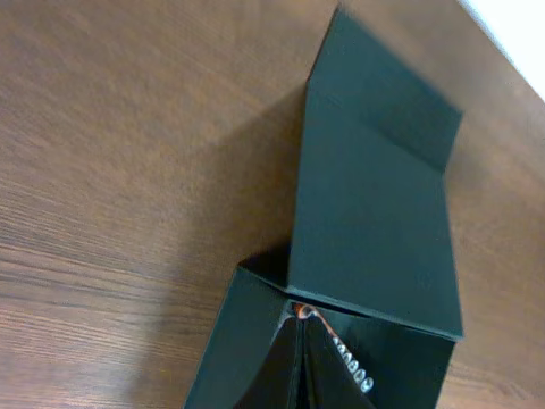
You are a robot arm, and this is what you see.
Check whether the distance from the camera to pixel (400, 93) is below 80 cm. Yes
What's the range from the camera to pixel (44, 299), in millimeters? The distance between the lens and pixel (44, 299) is 247 mm.
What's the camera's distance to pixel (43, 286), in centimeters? Seen from the camera, pixel (43, 286) lies at a depth of 24.6 cm.
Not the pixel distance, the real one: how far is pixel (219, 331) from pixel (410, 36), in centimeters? Pixel (219, 331) and pixel (410, 36) are 33.6 cm apart.
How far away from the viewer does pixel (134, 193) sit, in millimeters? Pixel (134, 193) appears at a camera distance of 265 mm.
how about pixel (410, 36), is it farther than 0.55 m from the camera No
